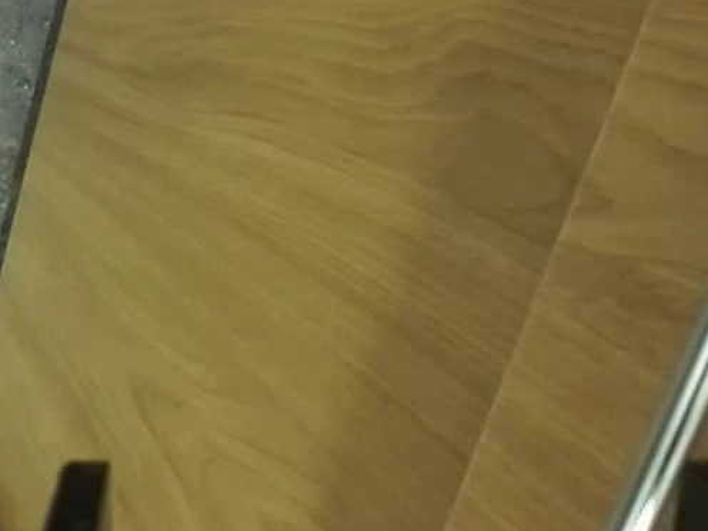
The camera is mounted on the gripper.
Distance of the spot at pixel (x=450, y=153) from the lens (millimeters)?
about 343 mm
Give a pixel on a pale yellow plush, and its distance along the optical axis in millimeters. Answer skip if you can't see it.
skip
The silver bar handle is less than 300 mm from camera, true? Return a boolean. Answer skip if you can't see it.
true
